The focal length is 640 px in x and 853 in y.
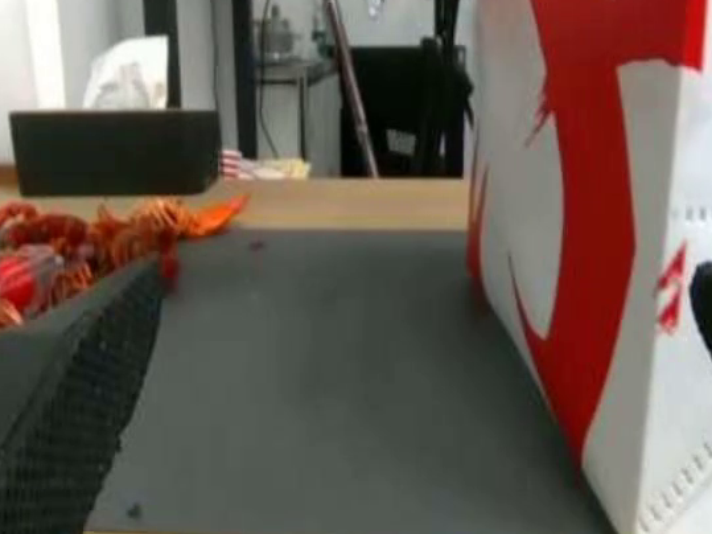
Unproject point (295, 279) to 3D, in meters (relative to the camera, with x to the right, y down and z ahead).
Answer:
(-0.047, 0.007, 0.506)

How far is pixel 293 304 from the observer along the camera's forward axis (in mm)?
460

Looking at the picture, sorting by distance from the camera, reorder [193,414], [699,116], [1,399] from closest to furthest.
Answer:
1. [1,399]
2. [699,116]
3. [193,414]

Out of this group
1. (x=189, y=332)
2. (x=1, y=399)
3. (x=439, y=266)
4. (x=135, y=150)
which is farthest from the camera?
(x=135, y=150)

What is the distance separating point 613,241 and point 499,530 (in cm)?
9.2

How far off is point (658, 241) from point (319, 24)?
2648 millimetres

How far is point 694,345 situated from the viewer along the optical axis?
0.676ft

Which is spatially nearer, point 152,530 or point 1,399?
point 1,399

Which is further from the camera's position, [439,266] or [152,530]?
[439,266]

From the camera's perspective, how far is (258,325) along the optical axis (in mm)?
428

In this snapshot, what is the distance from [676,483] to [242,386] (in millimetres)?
220

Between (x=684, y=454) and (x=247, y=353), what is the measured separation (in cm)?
25.0

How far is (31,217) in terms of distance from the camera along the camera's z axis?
0.548 metres

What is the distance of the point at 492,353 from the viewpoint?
380mm

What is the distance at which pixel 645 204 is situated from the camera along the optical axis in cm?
20.9

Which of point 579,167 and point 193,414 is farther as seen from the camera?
point 193,414

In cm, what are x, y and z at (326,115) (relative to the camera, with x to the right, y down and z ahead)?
(-10.7, -42.8, 241.1)

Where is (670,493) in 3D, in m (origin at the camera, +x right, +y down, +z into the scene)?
(0.107, 0.057, 0.216)

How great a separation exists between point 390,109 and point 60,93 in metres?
1.966

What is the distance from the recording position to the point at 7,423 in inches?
3.08

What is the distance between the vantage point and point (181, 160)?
77.5 centimetres

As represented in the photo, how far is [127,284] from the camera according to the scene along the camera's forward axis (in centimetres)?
10.7

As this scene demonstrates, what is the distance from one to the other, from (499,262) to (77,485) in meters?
0.290
